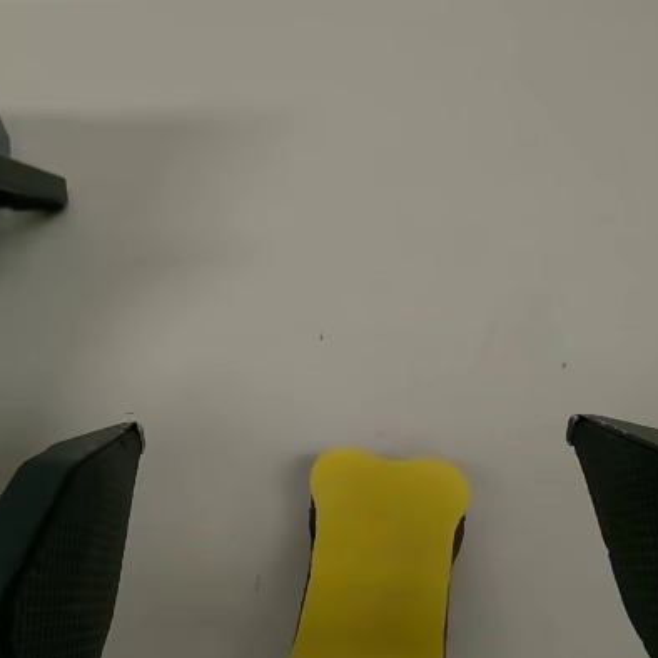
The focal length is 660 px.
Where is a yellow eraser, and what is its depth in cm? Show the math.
Position in the image: (373, 657)
Edge pixels: (301, 605), (447, 622)
Apparent size = √((447 - 301)² + (622 - 605)²) = 147 px
True size ≈ 3.3 cm
Depth = focal length · true size / apparent size = 660 · 3.3 / 147 = 14.8 cm
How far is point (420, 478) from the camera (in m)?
0.164
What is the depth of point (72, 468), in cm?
7.6
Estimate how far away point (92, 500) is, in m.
0.080
